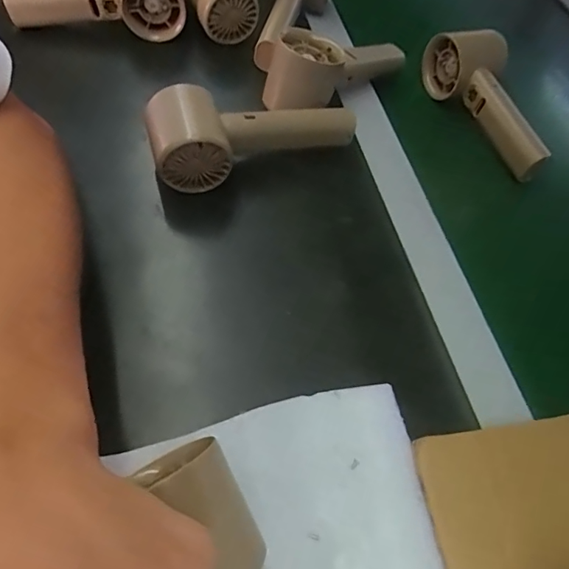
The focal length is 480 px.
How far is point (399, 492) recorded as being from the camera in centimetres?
25.2

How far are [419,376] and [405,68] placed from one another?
1.019 feet

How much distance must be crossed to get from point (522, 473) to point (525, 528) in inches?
1.03

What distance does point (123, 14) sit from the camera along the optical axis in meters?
0.445

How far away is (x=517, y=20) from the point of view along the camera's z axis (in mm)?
761

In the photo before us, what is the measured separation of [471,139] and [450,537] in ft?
1.137

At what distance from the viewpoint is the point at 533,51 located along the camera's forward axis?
30.24 inches

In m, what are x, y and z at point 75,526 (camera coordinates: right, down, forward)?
(-0.056, 0.065, 0.127)

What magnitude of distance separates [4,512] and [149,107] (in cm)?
30.2

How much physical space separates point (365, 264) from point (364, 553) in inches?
7.16

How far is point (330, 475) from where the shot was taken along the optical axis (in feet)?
0.841

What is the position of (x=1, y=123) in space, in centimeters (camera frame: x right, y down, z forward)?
(-15.0, -8.6, 25.3)

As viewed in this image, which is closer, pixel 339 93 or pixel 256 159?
pixel 256 159

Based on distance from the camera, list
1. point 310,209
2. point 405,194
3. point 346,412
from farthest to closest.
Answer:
point 405,194 > point 310,209 > point 346,412

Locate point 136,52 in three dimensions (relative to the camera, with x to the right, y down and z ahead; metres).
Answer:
(-0.146, -0.229, 0.468)

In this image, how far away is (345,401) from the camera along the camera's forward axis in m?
0.276

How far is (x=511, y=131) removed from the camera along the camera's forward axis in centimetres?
40.4

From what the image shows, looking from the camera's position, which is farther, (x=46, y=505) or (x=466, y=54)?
(x=466, y=54)

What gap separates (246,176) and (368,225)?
0.339 ft

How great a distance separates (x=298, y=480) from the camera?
254mm

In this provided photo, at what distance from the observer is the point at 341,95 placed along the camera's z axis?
43.4 cm

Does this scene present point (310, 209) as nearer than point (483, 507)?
No

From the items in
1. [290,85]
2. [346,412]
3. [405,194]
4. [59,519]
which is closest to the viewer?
[59,519]
